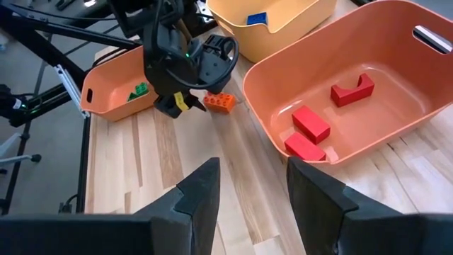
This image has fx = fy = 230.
Input: Which side of the orange bin at 369,44 are the jaws on in the picture, left or right?
Output: Left
Input: Measured from the red block at 343,96, is the orange bin at 369,44 up or down in the camera frame?
Output: Up
Input: Image question: is the orange block at 219,103 up or down from the orange bin at 369,44?
Output: Down
